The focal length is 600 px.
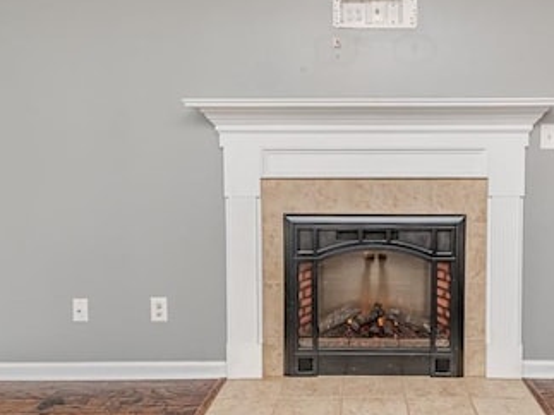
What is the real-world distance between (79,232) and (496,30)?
2.33 metres

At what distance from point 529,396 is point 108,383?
6.77 feet

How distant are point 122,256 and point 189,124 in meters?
0.76

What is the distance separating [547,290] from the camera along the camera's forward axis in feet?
9.56

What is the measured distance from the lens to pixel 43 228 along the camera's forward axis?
129 inches

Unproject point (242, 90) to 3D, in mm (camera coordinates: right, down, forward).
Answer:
(-161, -590, 3033)

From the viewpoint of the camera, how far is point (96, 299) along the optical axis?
129 inches

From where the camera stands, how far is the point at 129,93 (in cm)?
312

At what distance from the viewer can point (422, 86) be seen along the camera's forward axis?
2.89 m

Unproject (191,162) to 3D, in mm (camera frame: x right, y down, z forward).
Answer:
(-417, -234, 3116)

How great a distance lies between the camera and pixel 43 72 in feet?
10.4

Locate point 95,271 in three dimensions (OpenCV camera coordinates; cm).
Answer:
(-90, 32, 326)

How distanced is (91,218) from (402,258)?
1598 mm

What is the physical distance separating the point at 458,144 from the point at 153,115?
153 centimetres

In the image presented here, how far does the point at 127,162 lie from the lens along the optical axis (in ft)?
10.4

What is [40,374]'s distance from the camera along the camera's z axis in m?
3.32

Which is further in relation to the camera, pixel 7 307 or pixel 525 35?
pixel 7 307

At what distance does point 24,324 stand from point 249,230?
1.25 meters

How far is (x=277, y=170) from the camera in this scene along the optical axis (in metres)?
3.05

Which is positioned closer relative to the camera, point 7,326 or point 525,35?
point 525,35

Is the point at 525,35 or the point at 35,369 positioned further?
the point at 35,369
